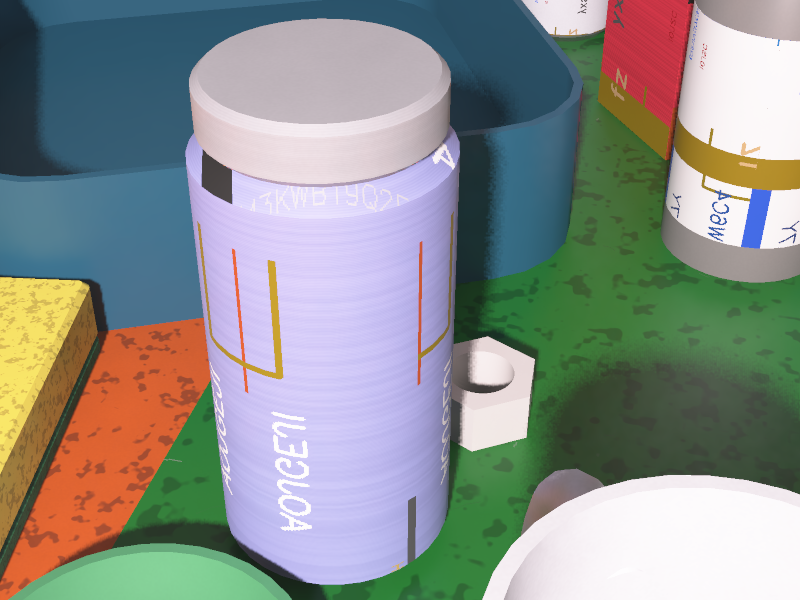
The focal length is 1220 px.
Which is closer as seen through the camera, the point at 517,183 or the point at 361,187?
the point at 361,187

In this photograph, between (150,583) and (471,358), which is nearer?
(150,583)

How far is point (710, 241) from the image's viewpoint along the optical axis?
448 millimetres

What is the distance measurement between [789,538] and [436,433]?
0.412 ft

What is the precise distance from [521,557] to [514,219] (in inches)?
10.30

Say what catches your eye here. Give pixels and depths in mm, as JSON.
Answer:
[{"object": "jar", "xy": [328, 290], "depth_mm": 270}]

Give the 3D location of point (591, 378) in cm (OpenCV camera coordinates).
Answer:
(6.4, 2.6, 40.6)

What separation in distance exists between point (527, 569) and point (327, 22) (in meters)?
0.153

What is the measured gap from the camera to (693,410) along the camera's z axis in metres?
0.392

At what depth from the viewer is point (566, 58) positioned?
1.525 feet

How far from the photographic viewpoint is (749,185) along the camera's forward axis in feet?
1.405

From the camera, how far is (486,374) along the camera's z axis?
0.395 metres

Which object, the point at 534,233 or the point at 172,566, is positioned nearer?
the point at 172,566

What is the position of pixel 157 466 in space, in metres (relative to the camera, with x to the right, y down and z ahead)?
(-0.074, 0.051, 0.372)

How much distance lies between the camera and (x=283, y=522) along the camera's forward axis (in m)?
0.315

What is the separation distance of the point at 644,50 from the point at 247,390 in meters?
0.296

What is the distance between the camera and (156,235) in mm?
409

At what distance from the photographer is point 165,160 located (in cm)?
51.8
